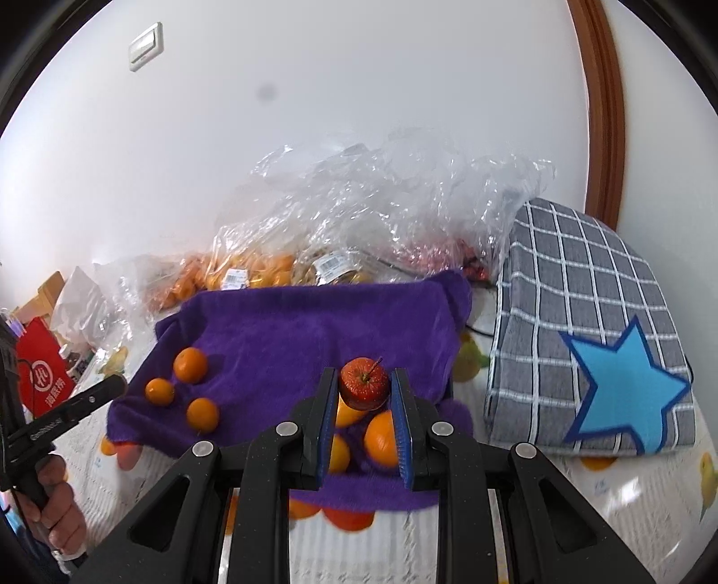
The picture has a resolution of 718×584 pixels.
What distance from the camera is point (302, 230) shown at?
0.393m

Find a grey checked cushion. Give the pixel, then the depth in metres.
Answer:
(584, 323), 0.212 metres

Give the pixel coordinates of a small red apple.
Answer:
(364, 382)

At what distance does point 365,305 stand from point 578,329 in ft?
0.755

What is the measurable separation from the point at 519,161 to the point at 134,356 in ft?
2.009

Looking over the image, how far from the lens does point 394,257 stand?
33.7 centimetres

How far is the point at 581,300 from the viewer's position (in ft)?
0.743

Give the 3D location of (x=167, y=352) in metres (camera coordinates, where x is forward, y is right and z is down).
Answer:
(0.277, -0.246, 0.059)

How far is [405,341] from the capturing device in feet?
0.887

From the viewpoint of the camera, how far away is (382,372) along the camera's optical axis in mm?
120

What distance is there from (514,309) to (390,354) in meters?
0.125

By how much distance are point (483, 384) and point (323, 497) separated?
6.38 inches

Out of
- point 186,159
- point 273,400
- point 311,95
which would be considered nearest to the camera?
point 273,400

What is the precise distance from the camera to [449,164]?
0.245 meters

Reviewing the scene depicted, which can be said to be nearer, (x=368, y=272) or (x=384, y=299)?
(x=384, y=299)

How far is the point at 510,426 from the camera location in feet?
0.536

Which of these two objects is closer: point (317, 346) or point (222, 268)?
point (317, 346)

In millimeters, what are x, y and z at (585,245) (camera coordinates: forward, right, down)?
(254, 273, -74)

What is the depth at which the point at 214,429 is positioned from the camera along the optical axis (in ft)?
0.677
